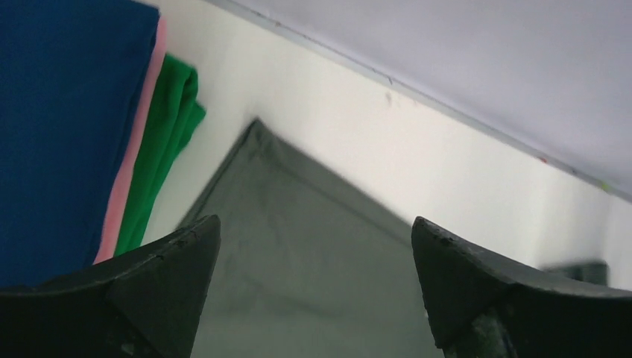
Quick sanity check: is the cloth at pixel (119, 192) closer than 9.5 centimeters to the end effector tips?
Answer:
No
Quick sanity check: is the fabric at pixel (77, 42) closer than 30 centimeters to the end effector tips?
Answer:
Yes
